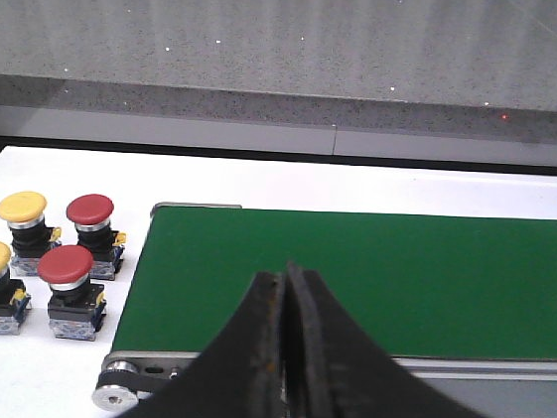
Seen from the camera, which is farther off, point x=353, y=116 or point x=401, y=313? Answer in a sentence. Point x=353, y=116, it's more distant.
Say how far point x=252, y=312 is from point x=217, y=248. Answer in inches. Tell me briefly. Looks like 12.0 in.
Please report the distance between the lens and point x=349, y=310. Answer in inches. Answer in a sentence. I'd estimate 14.0 in.
how about point x=199, y=116, is it farther than 40 in from the camera no
Tell me the distance from the camera to point x=522, y=295. Answer in inches. Tell me briefly. Close to 14.7 in.
Is point x=217, y=248 out past 24 in from the camera? no
